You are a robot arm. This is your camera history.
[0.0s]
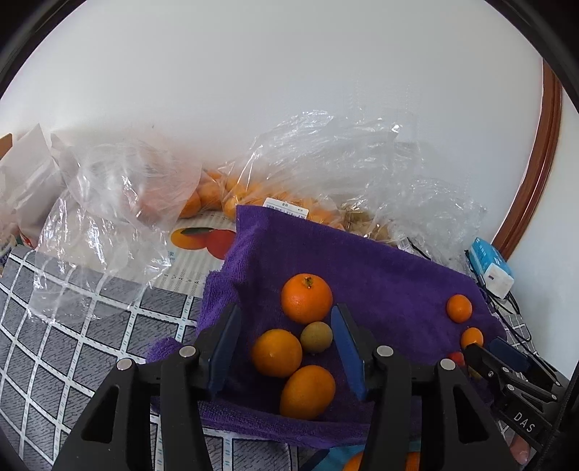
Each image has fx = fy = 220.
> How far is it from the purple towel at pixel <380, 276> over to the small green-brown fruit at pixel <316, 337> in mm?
It comes to 140 mm.
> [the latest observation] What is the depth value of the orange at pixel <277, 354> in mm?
I'd say 127 mm.
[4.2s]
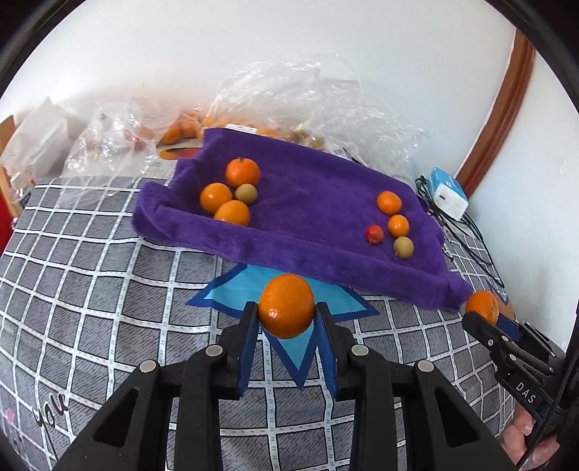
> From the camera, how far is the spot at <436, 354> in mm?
I'd estimate 182 mm.
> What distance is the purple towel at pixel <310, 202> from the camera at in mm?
Estimated at 279 mm.
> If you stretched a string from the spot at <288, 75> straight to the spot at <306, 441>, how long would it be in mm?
Best guess: 473 mm.
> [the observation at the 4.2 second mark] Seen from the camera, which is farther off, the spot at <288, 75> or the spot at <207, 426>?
Looks like the spot at <288, 75>.
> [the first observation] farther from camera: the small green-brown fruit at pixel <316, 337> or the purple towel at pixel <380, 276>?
The purple towel, it's more distant.
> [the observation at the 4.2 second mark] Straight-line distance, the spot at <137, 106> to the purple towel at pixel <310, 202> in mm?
The distance is about 332 mm.
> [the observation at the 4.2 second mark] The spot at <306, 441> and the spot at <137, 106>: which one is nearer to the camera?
The spot at <306, 441> is closer.
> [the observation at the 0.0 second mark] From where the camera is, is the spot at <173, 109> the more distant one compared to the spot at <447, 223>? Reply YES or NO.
NO.
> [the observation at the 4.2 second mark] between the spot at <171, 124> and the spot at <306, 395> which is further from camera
The spot at <171, 124> is deeper.
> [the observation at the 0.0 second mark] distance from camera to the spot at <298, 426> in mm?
It's roughly 90 mm from the lens.
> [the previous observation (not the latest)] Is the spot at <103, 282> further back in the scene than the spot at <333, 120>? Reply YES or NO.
NO.
